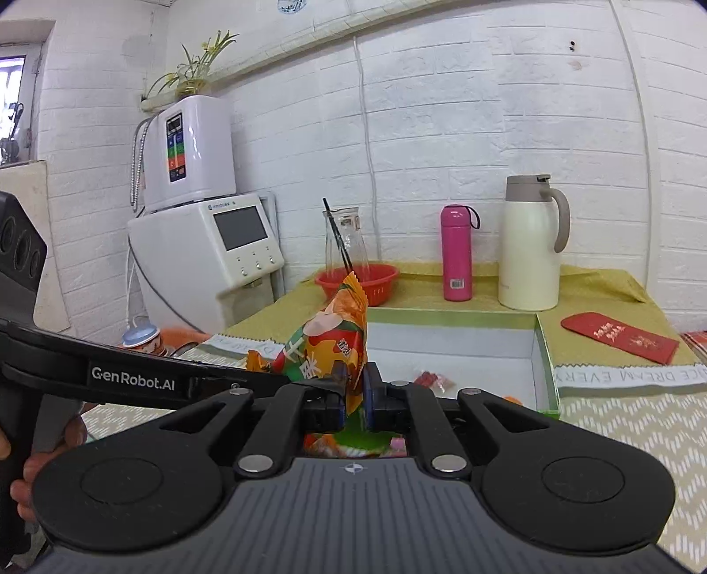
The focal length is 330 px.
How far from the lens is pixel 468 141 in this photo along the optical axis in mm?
645

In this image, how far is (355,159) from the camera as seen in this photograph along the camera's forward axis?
0.76 metres

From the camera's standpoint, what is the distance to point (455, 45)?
57.7 cm

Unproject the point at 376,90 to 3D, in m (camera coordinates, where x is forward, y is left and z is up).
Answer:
(0.687, -0.054, 0.470)

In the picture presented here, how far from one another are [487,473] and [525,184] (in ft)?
2.00

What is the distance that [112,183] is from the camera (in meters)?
0.85

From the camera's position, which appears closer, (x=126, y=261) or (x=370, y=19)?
(x=370, y=19)

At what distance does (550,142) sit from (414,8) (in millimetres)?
440

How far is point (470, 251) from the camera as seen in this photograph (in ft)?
2.17

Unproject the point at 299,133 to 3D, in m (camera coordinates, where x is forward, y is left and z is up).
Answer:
(0.800, 0.145, 0.407)

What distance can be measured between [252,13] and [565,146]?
3.198 feet

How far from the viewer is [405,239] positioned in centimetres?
77.3

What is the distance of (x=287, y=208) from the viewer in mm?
879

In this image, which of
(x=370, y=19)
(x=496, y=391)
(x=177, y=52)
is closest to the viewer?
(x=496, y=391)

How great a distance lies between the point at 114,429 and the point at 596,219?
94.1cm

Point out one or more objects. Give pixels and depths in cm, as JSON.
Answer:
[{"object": "red envelope", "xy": [619, 338], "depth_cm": 39.8}, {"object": "packet", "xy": [329, 340], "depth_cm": 16.3}, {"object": "white appliance", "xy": [208, 252], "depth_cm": 72.1}]

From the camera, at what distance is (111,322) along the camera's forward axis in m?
0.88

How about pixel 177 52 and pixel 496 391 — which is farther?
pixel 177 52
